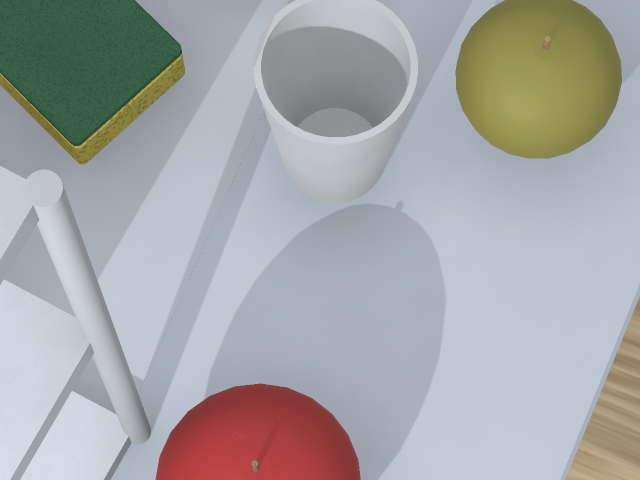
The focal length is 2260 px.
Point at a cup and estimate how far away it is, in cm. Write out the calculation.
Pixel: (335, 92)
Edge pixels: (261, 101), (409, 101)
Size in pixels = 409 - 261 = 148 px
True size ~ 5.8 cm
Depth = focal length * true size / size in pixels = 2260 * 5.8 / 148 = 88.6 cm
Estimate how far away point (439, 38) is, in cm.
101.0
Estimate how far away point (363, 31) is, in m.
0.924
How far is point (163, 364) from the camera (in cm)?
96.8
